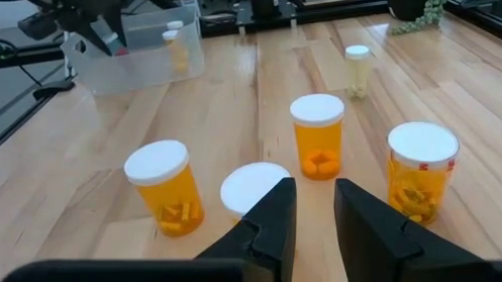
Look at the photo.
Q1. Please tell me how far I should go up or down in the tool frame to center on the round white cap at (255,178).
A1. 42 mm down

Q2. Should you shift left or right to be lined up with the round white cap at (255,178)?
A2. left

